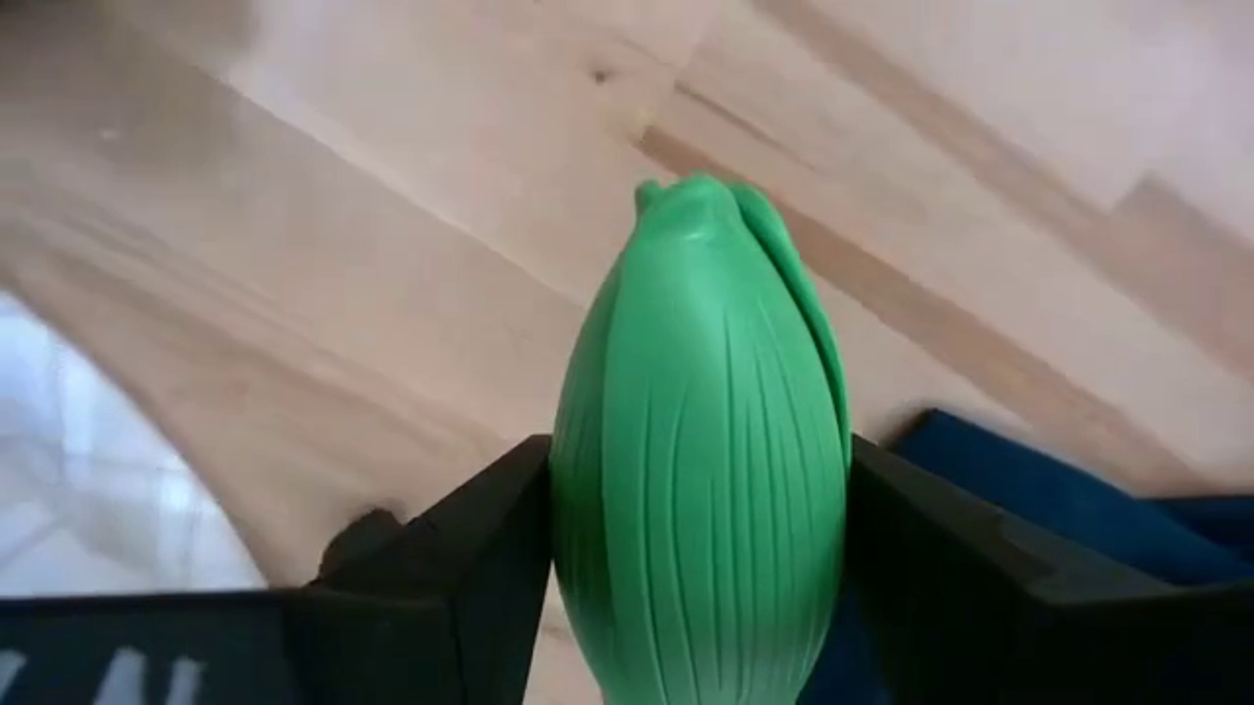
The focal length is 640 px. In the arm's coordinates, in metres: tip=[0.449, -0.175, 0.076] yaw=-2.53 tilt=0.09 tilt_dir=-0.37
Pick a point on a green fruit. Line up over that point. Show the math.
Green fruit: at (700, 441)
Going straight down, the gripper lands at: (700, 462)
Offset right in the image ≈ -0.002 m
Offset up in the image ≈ 0.016 m
Image right, in the arm's axes = (cos(yaw), sin(yaw)) = (cos(-2.53), sin(-2.53)) = (-0.819, -0.574)
Image up, in the arm's axes = (-sin(yaw), cos(yaw)) = (0.574, -0.819)
Move = offset right × image right + offset up × image up = -0.002 × (-0.819, -0.574) + 0.016 × (0.574, -0.819) = (0.011, -0.012) m
Target = tip + move = (0.449, -0.175) + (0.011, -0.012) = (0.460, -0.187) m
Length of the move = √(0.011² + (-0.012)²) = 0.016 m
Lined up before moving (within 0.02 m)? 0.016 < 0.02, so yes
